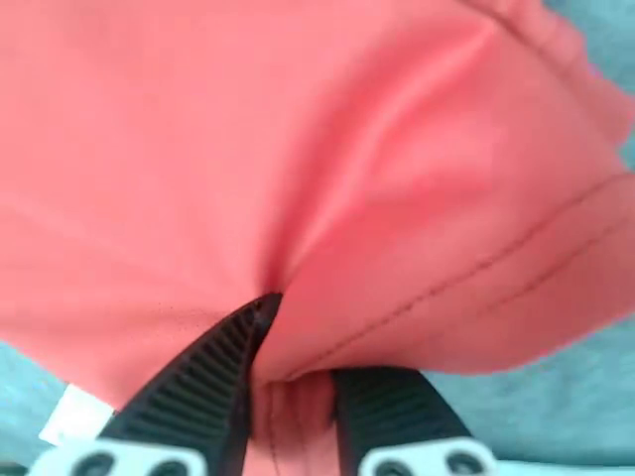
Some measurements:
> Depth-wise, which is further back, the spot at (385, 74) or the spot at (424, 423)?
spot at (385, 74)
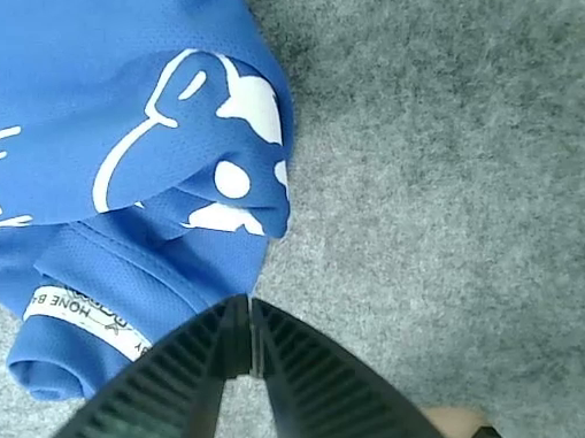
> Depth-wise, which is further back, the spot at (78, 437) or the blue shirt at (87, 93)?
blue shirt at (87, 93)
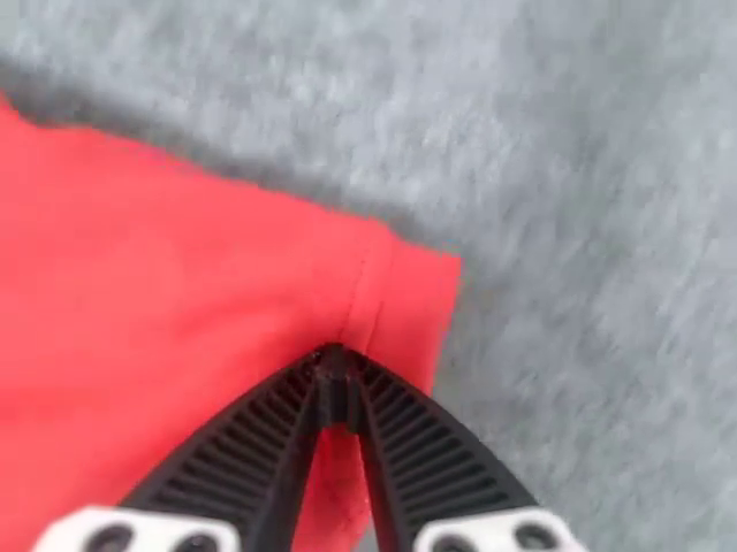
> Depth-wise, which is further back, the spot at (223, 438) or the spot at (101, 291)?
spot at (101, 291)
